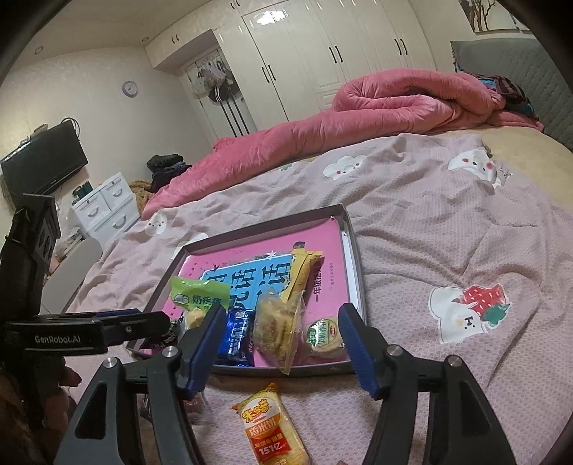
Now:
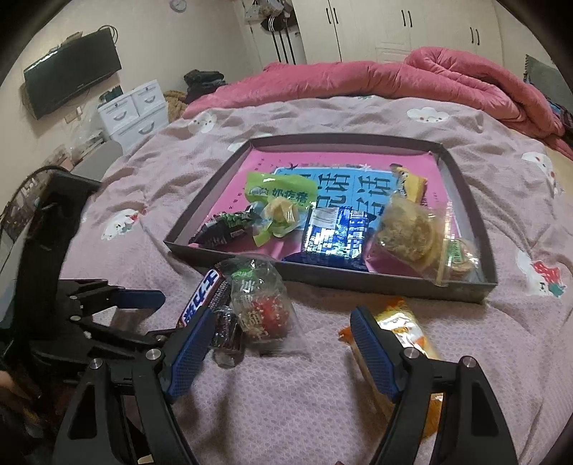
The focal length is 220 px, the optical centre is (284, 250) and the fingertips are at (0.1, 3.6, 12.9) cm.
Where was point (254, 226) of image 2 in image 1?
[177, 333]
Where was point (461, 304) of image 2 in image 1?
[335, 377]
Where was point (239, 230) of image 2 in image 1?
[170, 337]
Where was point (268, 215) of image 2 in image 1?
[186, 323]
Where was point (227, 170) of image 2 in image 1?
[168, 280]
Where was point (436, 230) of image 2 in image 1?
[283, 326]
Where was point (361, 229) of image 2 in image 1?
[241, 328]
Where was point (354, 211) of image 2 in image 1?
[239, 312]
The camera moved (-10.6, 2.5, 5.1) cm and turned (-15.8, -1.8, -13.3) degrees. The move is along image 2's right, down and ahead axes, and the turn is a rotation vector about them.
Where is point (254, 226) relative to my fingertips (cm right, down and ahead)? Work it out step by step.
In image 1: (177, 333)
Lens distortion: too large to triangulate
Estimated depth: about 19.7 cm
Right of the camera = (x - centre x) * depth / focal length = (254 - 284) * 19.7 / 220 = -2.7 cm
Down from the camera = (y - centre y) * depth / focal length = (226 - 250) * 19.7 / 220 = -2.1 cm
From the fingertips = (right, down, depth) - fingertips = (-2.7, -2.1, 19.7) - (0.1, 3.6, 12.9) = (-2.8, -5.7, 6.8) cm
Would closing now pinch that exact spot? no
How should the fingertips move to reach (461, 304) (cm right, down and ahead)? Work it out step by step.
In image 1: (335, 377)
Lens distortion: too large to triangulate
Estimated depth: about 12.6 cm
Right of the camera: about 13.7 cm
Down from the camera: about 4.2 cm
From the fingertips = (right, down, depth) - fingertips = (13.7, 4.2, 12.6) - (0.1, 3.6, 12.9) = (13.6, 0.6, -0.3) cm
Would closing now pinch that exact spot? no
